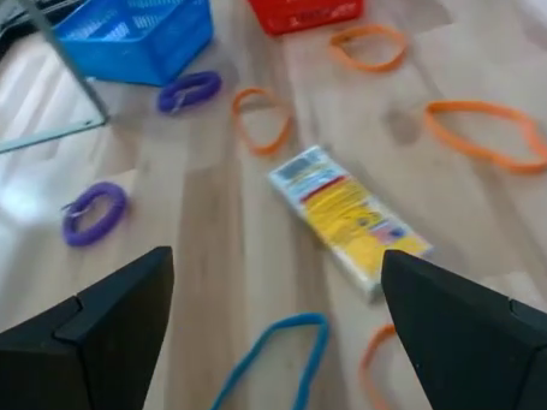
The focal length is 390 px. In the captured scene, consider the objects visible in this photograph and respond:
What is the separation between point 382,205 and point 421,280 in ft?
0.456

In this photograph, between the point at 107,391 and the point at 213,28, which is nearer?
the point at 107,391

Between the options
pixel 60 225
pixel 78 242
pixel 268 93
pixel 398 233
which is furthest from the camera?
pixel 268 93

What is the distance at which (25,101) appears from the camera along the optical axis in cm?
44.1

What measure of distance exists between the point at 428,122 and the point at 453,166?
40 mm

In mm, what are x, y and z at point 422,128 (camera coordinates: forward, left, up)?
(253, -93, 49)

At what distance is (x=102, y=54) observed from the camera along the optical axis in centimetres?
36.2

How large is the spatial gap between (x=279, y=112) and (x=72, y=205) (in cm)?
17.3

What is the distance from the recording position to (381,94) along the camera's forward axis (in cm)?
28.4

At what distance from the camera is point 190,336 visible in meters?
0.203

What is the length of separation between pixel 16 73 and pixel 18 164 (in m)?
0.228

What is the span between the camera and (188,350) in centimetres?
19.8

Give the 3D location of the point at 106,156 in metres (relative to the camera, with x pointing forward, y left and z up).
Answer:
(0.327, 0.145, 0.042)

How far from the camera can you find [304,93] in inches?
12.11

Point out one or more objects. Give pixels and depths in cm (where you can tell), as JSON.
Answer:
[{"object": "yellow pack", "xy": [349, 220], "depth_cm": 20.6}, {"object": "blue band", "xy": [275, 358]}]

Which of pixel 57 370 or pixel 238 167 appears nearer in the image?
pixel 57 370

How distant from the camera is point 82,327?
62mm

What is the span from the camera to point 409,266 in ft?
0.314
